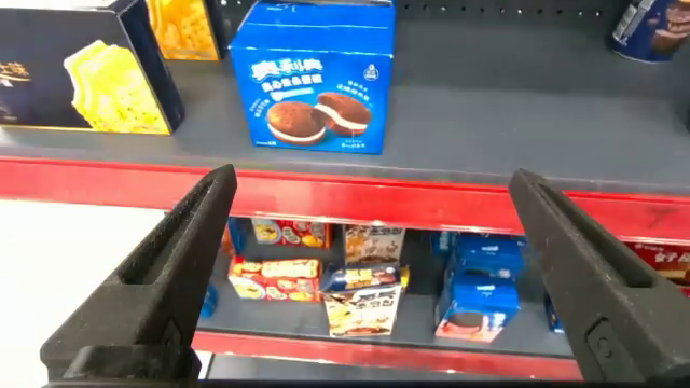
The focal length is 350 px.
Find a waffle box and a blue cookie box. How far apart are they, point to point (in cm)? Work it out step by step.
Waffle box: at (87, 81), depth ≈ 25.0 cm
Blue cookie box: at (319, 44), depth ≈ 21.2 cm
Gap across the image ≈ 16.9 cm
Depth gap = 25.0 − 21.2 = 3.8 cm
Distance = √(gap across the image² + depth gap²) = √(16.9² + 3.8²) = 17.3 cm
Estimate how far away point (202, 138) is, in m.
0.273
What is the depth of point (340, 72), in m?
0.216
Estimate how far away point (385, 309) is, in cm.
52.1
